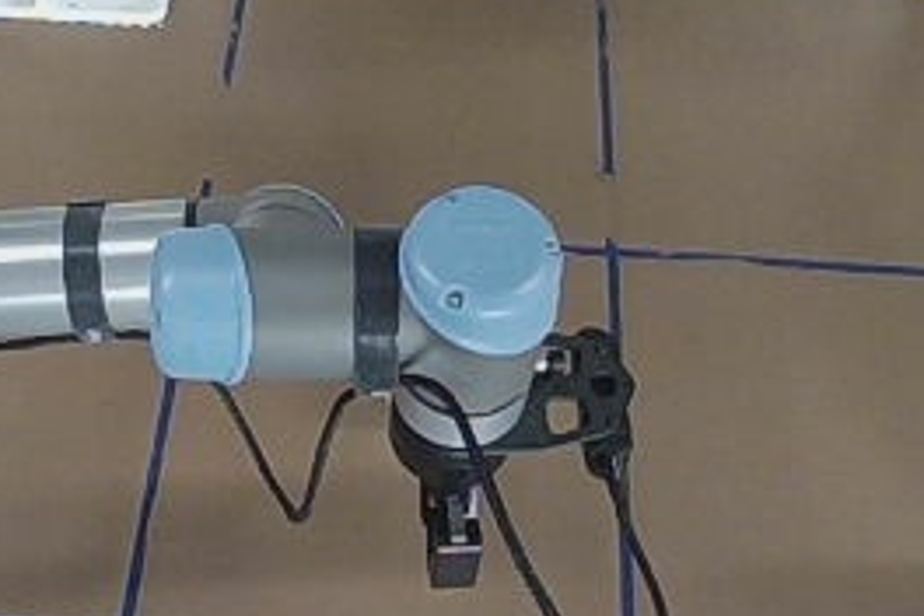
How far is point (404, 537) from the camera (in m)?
1.067
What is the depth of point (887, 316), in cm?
119.7
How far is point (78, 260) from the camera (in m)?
0.721
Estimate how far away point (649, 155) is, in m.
1.310
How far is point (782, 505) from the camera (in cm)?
108.9
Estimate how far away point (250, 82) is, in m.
1.363
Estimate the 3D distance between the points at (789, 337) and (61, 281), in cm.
72.5
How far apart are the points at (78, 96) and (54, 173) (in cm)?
10.4
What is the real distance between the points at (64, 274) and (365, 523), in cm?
44.4
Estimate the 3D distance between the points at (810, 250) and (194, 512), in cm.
63.3
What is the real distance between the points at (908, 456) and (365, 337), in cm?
69.9
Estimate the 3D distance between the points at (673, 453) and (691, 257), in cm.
21.2
